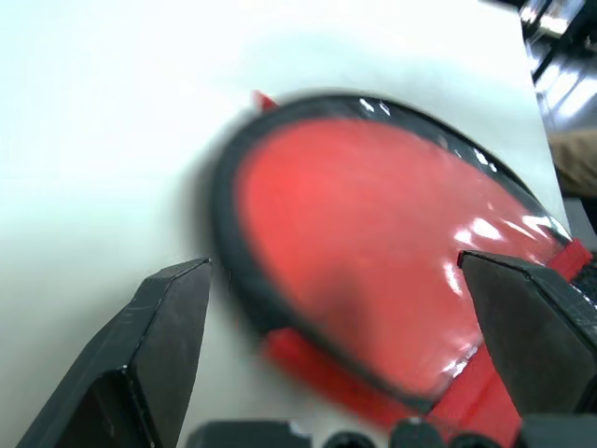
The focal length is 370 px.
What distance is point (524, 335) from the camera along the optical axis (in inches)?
2.98

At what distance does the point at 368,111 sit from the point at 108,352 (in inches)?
8.65

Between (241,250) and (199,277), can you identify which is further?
(241,250)

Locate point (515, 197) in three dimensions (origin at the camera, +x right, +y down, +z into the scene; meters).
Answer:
(0.133, -0.017, 0.223)

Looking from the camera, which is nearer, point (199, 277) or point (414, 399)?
point (199, 277)

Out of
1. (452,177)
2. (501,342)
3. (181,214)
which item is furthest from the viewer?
(452,177)

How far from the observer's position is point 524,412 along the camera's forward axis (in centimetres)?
7.5

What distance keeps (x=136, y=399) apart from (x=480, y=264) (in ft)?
0.28

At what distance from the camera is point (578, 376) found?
0.06 meters

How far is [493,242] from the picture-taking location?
19.2 cm

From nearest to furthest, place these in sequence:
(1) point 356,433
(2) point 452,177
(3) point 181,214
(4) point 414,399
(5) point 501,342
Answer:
(1) point 356,433
(5) point 501,342
(4) point 414,399
(3) point 181,214
(2) point 452,177

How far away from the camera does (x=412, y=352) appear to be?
5.19 inches

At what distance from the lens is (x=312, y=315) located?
0.427ft

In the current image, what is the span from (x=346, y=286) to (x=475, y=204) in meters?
0.11

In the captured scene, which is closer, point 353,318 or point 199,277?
point 199,277

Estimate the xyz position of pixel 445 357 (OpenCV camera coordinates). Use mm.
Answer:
(53, 48, 133)

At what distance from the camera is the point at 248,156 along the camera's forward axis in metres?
0.18

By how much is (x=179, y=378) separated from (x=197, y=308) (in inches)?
0.74

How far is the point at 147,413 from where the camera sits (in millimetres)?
63

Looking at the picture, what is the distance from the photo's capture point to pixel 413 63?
1.065 feet

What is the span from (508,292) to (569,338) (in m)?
0.02

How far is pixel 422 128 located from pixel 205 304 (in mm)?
203

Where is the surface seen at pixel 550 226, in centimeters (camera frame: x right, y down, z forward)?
(14.3, 0.0, 20.7)
